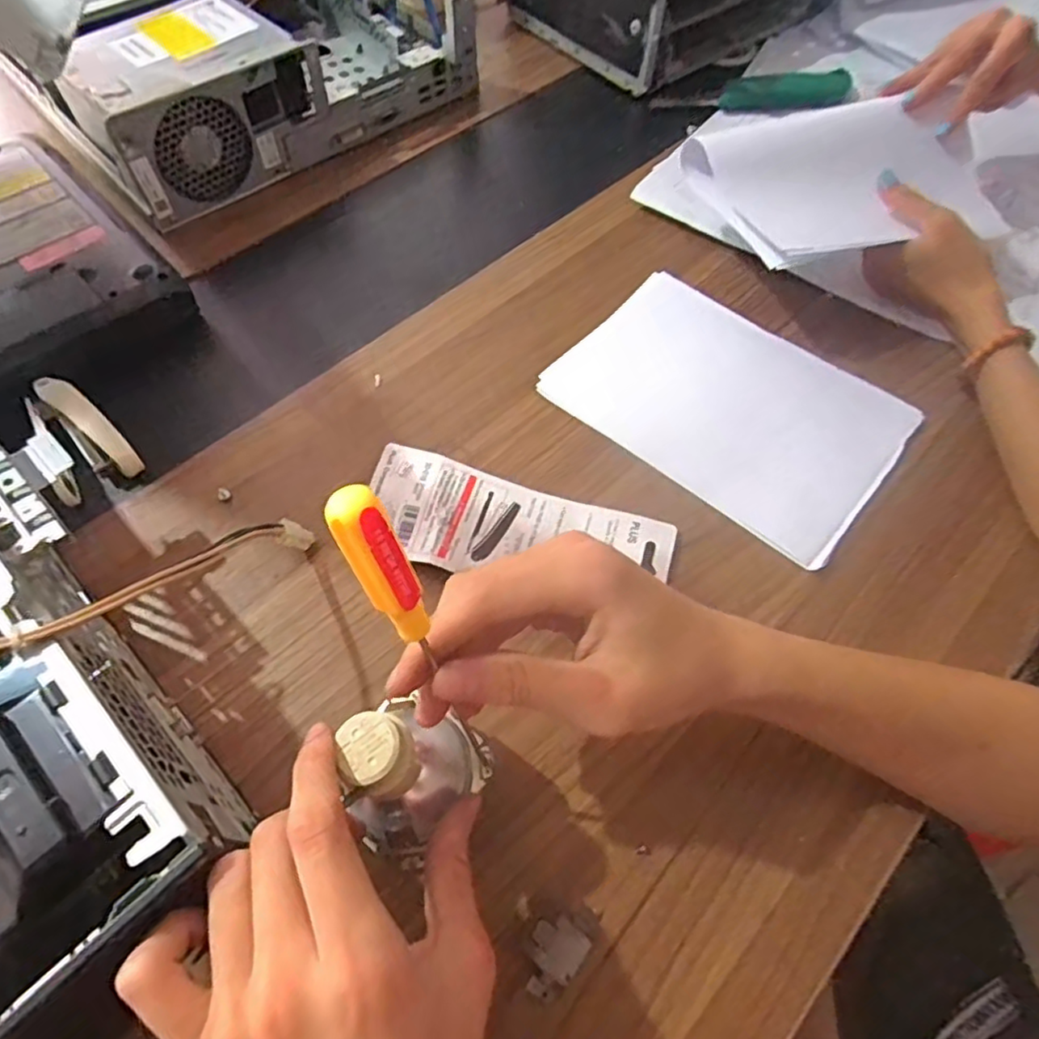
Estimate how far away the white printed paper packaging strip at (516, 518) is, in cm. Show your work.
Opposite edges: (368, 484), (669, 575)
Physical span ~ 18.3 cm
Span in pixels = sqrt((669 - 368)**2 + (575 - 484)**2) = 314 px
Focal length ~ 640 px
Depth = focal length * physical span / span in pixels = 640 * 18.3 / 314 = 37.3 cm
